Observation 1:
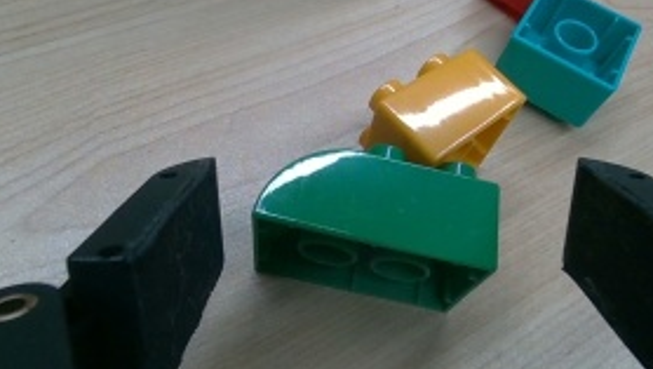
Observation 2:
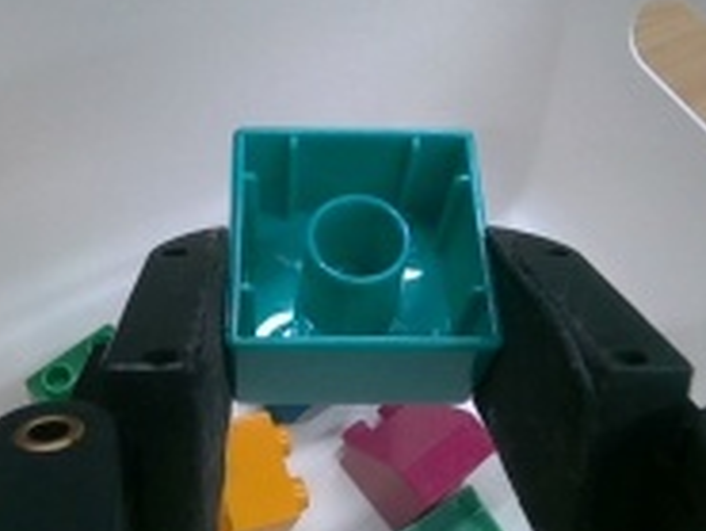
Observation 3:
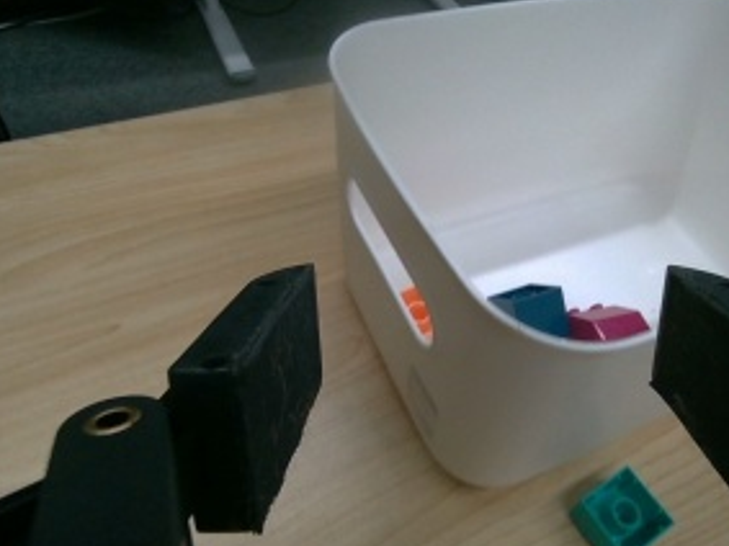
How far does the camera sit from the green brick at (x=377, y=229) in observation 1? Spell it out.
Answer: Ninety-six millimetres.
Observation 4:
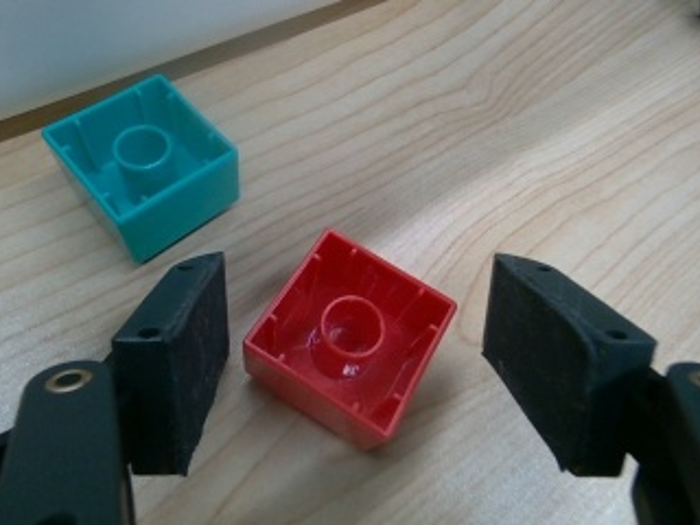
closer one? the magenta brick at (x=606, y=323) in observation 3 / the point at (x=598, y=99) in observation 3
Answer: The magenta brick at (x=606, y=323) in observation 3.
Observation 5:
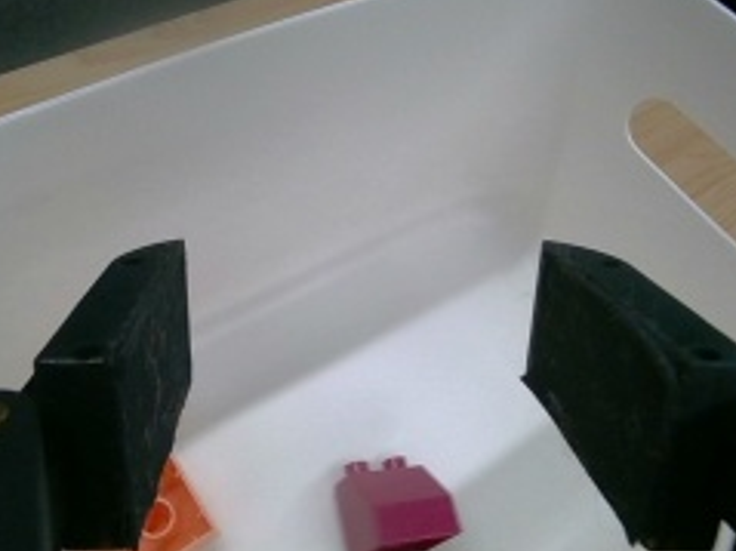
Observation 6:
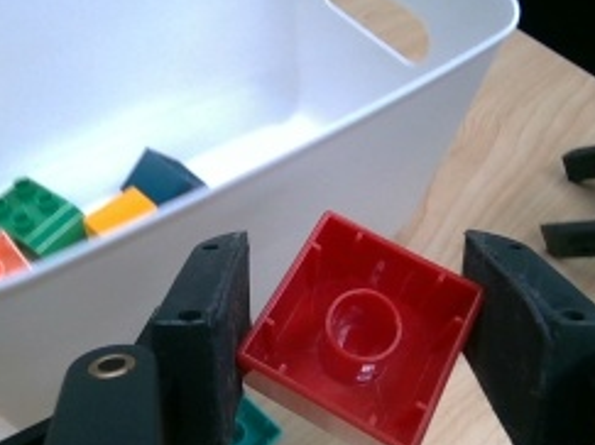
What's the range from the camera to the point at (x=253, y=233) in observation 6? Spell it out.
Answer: One hundred seventy-six millimetres.
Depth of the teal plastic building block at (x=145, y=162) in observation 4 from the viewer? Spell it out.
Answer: One hundred nine millimetres.
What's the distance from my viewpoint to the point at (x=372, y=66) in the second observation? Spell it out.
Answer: Two hundred eighty-seven millimetres.
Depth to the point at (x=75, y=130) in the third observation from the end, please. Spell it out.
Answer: One hundred two millimetres.
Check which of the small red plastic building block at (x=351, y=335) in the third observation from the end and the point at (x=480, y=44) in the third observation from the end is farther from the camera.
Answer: The point at (x=480, y=44) in the third observation from the end.
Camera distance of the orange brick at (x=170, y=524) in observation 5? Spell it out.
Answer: Two hundred twenty-two millimetres.
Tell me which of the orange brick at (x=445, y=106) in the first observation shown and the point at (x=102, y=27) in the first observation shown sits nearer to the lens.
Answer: The orange brick at (x=445, y=106) in the first observation shown.
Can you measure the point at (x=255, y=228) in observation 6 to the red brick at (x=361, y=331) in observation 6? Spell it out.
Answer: Eighty-two millimetres.
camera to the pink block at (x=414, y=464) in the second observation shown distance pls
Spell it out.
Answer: Two hundred forty-one millimetres.
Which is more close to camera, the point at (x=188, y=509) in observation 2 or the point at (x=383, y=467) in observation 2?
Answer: The point at (x=188, y=509) in observation 2.
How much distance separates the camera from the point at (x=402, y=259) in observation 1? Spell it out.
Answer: One hundred four millimetres.
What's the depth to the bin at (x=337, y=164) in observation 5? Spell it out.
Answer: Two hundred fifty-seven millimetres.
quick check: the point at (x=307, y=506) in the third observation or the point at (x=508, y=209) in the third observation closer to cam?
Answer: The point at (x=307, y=506) in the third observation.
